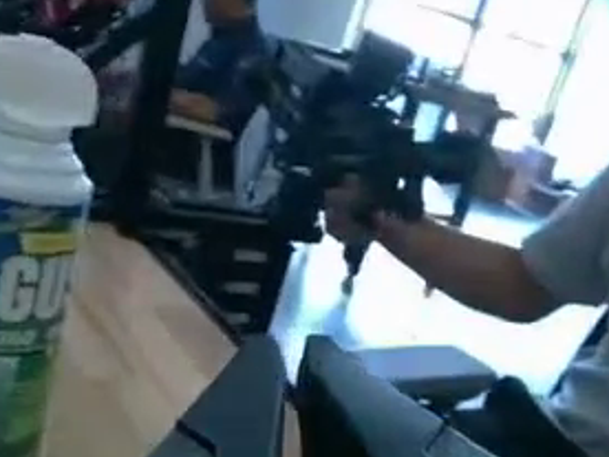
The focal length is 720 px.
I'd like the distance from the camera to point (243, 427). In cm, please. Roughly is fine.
7cm
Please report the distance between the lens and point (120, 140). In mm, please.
735mm
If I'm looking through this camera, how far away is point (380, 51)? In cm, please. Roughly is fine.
75cm
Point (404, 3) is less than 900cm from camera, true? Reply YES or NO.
YES
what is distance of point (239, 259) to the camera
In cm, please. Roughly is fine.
83cm
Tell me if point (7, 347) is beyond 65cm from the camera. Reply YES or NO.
NO
